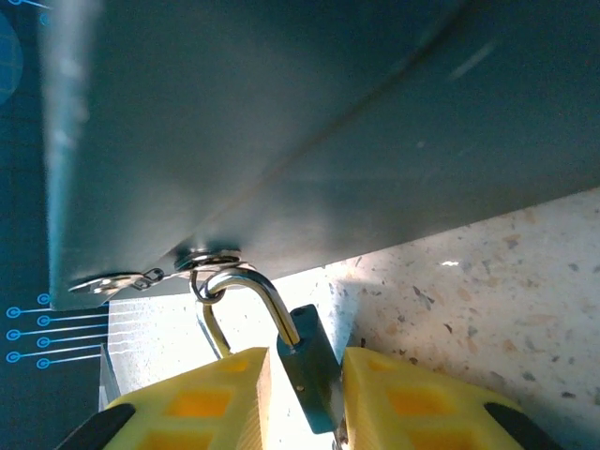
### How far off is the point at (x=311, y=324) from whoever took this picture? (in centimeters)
It's roughly 9.8 centimeters from the lens.

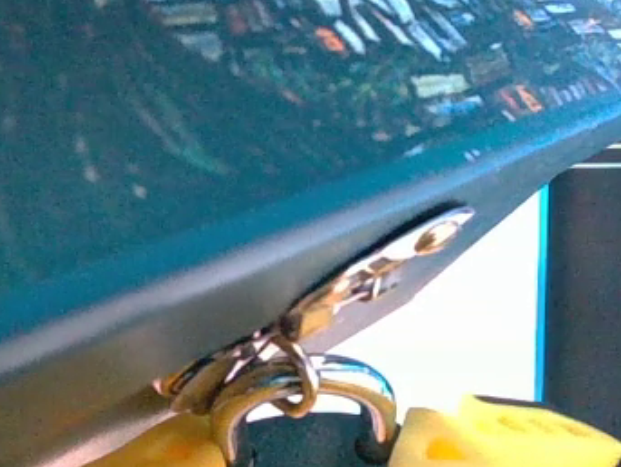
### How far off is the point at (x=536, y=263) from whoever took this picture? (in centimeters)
It's roughly 63.7 centimeters from the lens.

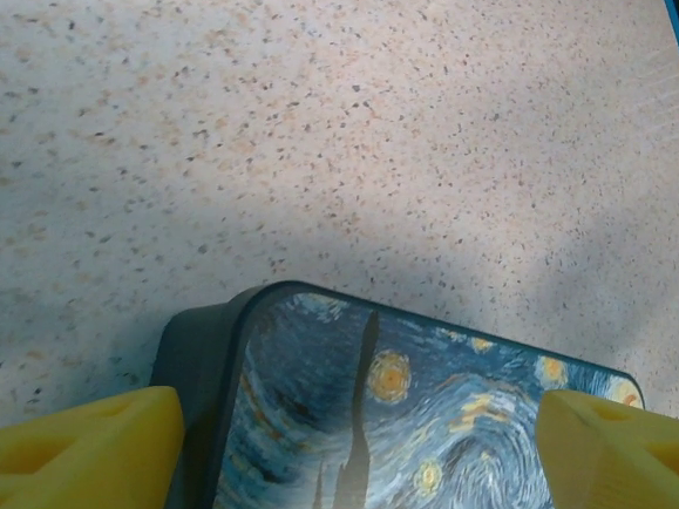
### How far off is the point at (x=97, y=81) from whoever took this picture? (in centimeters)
It's roughly 15.5 centimeters from the lens.

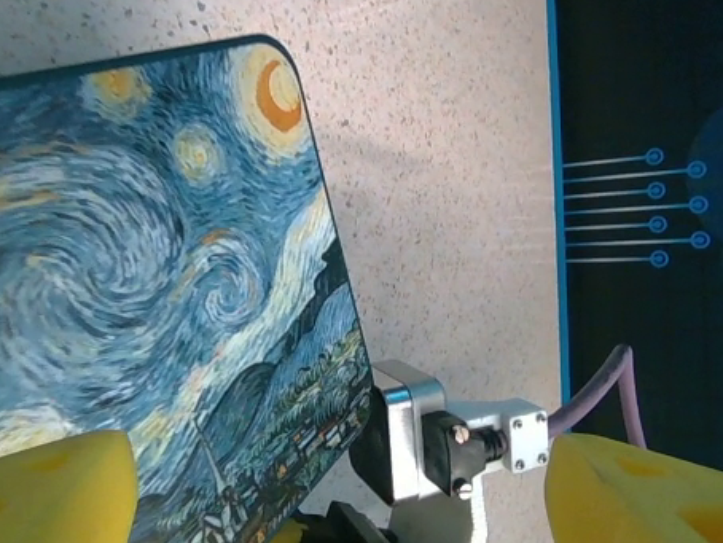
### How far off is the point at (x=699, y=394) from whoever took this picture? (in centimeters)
It's roughly 65.8 centimeters from the lens.

